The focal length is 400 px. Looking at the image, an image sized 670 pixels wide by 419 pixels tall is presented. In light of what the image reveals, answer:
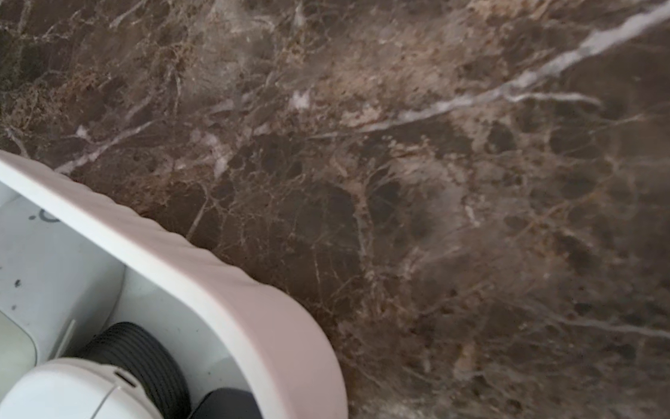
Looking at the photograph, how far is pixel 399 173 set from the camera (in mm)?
151

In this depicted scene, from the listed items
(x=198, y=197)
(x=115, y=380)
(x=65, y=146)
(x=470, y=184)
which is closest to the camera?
(x=115, y=380)

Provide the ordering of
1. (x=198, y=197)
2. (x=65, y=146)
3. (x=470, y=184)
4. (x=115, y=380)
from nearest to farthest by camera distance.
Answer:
(x=115, y=380)
(x=470, y=184)
(x=198, y=197)
(x=65, y=146)

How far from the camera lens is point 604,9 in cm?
13.8

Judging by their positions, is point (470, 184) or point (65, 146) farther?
point (65, 146)

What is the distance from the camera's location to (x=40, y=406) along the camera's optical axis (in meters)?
0.110

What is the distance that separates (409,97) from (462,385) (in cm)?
9.5

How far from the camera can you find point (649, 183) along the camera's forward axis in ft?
0.425

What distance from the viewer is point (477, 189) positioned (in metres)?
0.143

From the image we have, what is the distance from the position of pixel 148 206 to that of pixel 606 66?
0.183 m

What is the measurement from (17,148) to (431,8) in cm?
23.0

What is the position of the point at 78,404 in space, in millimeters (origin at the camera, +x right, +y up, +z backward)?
(-77, -55, -110)

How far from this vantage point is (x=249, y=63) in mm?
175

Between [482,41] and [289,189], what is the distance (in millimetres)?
84

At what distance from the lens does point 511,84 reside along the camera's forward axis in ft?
0.470

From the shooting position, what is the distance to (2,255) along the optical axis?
0.442 feet

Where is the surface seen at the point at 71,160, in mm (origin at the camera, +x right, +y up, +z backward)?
(-142, 24, -202)

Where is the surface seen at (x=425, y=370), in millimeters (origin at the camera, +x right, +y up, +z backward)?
(30, -52, -141)

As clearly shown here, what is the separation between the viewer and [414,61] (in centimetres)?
15.3

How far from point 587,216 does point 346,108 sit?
0.086 m

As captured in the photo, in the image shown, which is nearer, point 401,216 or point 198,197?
point 401,216

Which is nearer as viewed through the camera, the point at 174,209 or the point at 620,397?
the point at 620,397

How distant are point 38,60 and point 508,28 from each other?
0.241 metres
